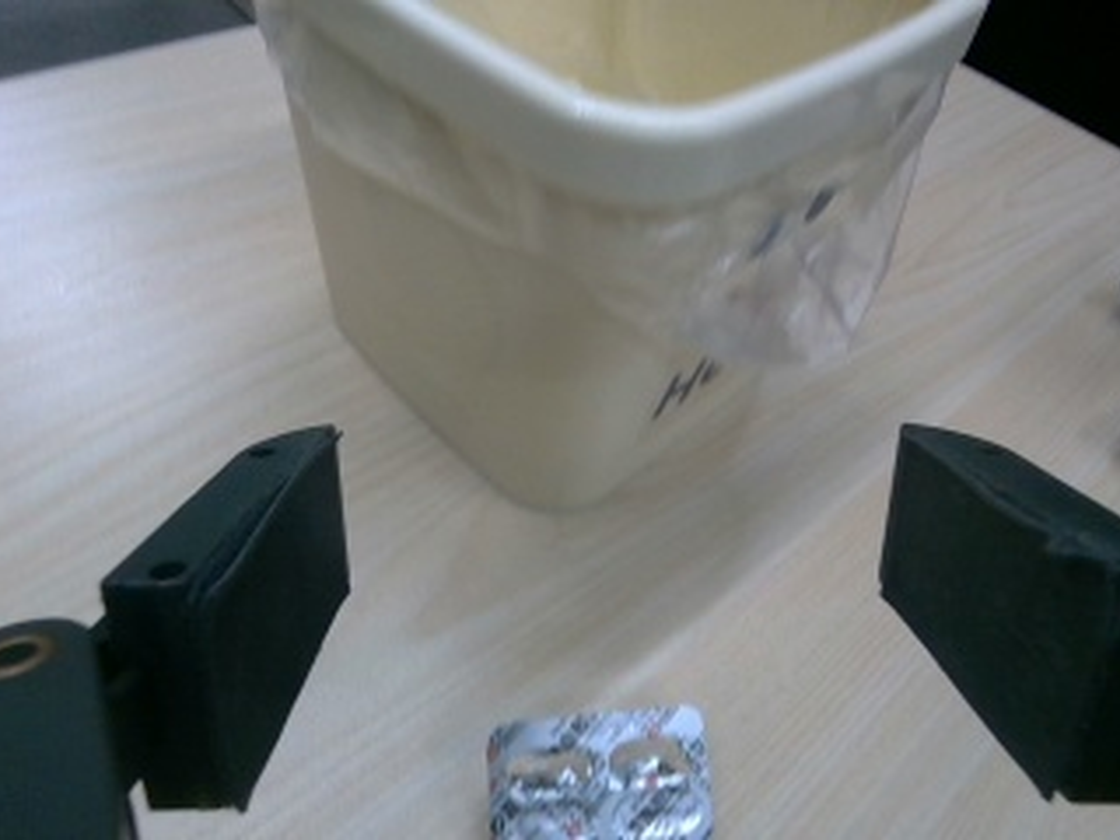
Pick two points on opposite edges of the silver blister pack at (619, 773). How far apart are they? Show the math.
Actual span ≈ 5.6 cm
Edges: (491, 773), (708, 773)
Span in pixels = 708 - 491 = 217 px
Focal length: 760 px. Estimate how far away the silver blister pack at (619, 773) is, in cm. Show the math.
Distance = focal length × actual span / span in pixels = 760 × 5.6 / 217 = 19.6 cm
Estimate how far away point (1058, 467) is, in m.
0.304
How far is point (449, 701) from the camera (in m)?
0.217
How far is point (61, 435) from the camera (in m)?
0.253
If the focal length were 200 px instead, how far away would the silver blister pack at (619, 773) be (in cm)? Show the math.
Distance = focal length × actual span / span in pixels = 200 × 5.6 / 217 = 5.2 cm
